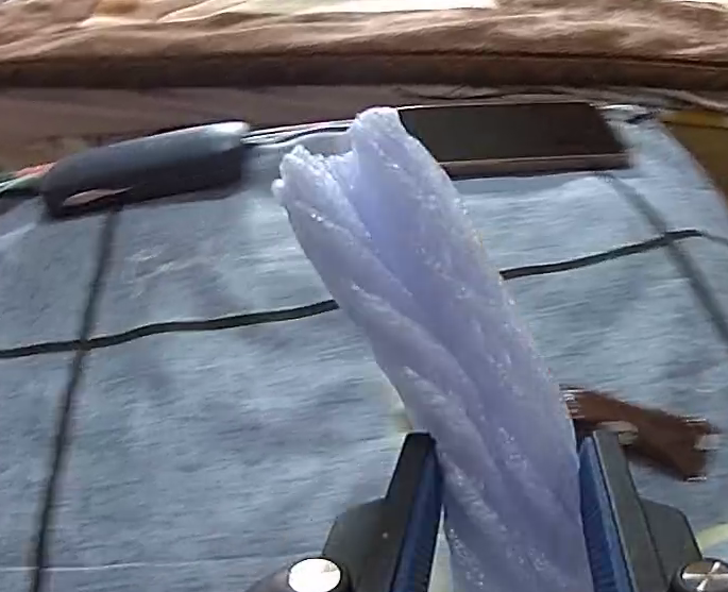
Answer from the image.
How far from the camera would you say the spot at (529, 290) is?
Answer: Close to 309 mm.
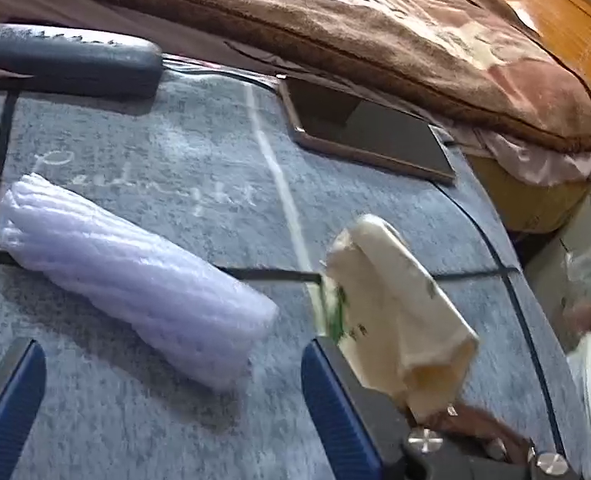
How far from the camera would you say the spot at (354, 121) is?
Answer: Close to 354 mm.
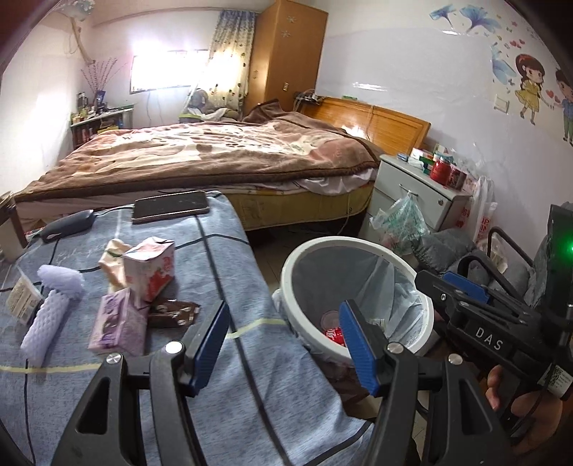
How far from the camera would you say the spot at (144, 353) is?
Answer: Close to 176 mm.
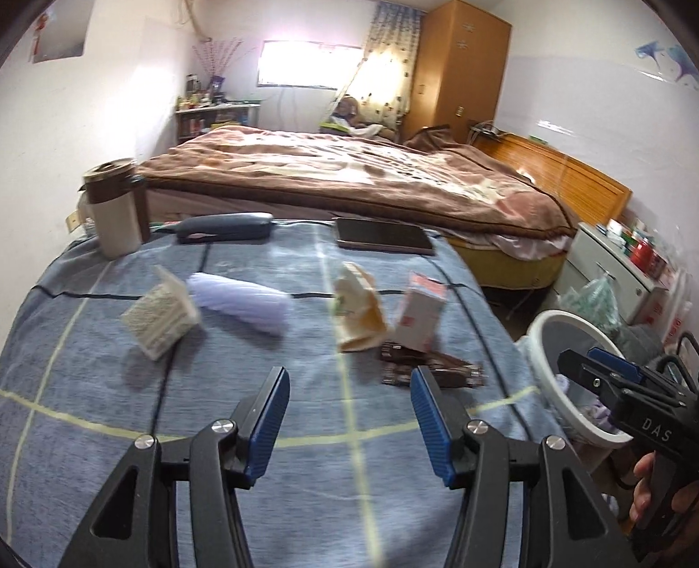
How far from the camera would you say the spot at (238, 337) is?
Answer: Close to 238 mm.
